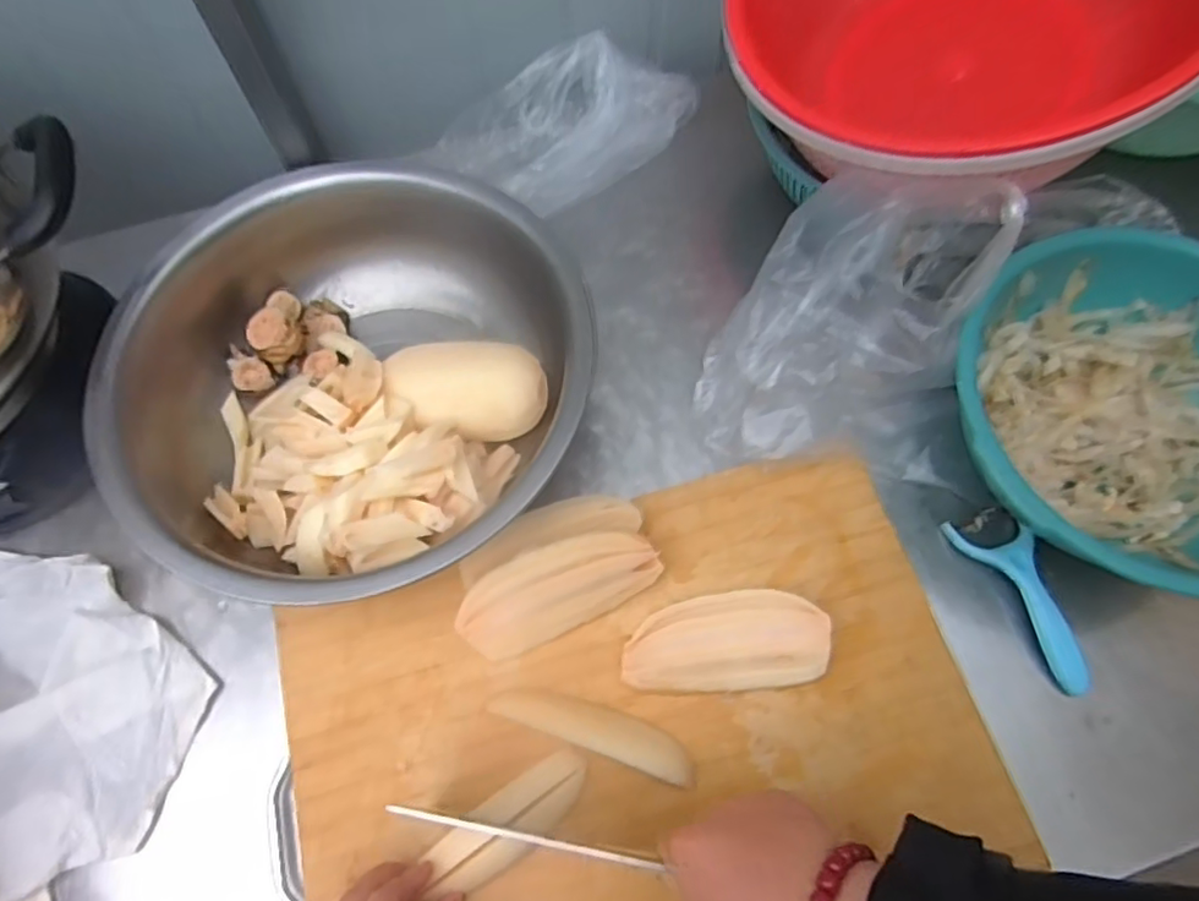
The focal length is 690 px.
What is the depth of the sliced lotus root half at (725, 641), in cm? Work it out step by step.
Edges: (623, 646), (831, 635)
Real size ≈ 15.0 cm
Apparent size = √((831 - 623)² + (646 - 635)²) = 208 px
Depth = focal length × real size / apparent size = 690 × 15.0 / 208 = 49.8 cm
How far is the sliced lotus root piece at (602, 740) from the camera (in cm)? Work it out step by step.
Edges: (495, 697), (693, 776)
Real size ≈ 14.8 cm
Apparent size = √((693 - 495)² + (776 - 697)²) = 213 px
Depth = focal length × real size / apparent size = 690 × 14.8 / 213 = 47.9 cm
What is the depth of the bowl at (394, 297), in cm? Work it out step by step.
Edges: (88, 382), (593, 382)
Real size ≈ 40.5 cm
Apparent size = 593 - 88 = 505 px
Depth = focal length × real size / apparent size = 690 × 40.5 / 505 = 55.3 cm
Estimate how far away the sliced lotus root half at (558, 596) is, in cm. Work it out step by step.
Edges: (460, 637), (650, 543)
Real size ≈ 15.3 cm
Apparent size = √((650 - 460)² + (637 - 543)²) = 212 px
Depth = focal length × real size / apparent size = 690 × 15.3 / 212 = 49.8 cm
